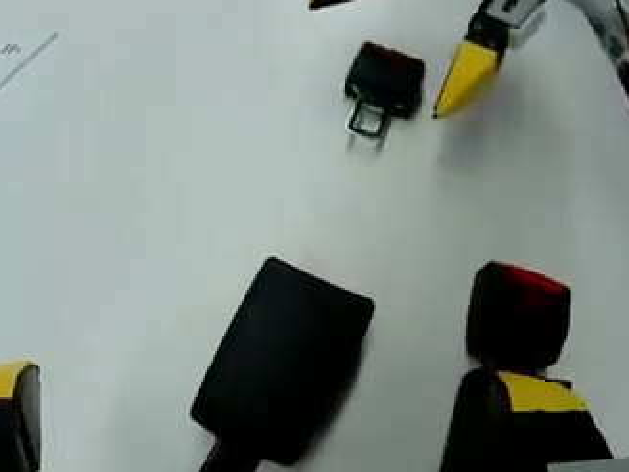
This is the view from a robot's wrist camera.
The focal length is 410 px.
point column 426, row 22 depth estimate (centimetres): 35.6
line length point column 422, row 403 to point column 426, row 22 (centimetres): 34.5
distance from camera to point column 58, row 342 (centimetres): 15.6
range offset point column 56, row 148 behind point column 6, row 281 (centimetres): 4.8
